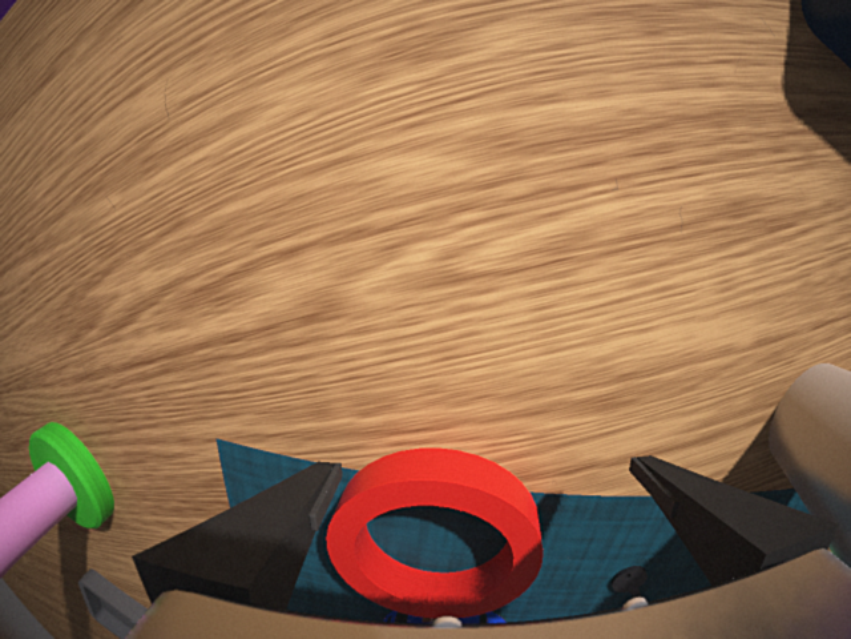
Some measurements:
how much to nudge the hand left or right for the spot at (x=657, y=268)

About 0.07 m right, I think.

0.1 m forward along the gripper axis — would that still leave it short of the key?

no

Lateral shift needed to align the end effector with the tray at (x=112, y=598)?

For the tray at (x=112, y=598): 0.35 m left.

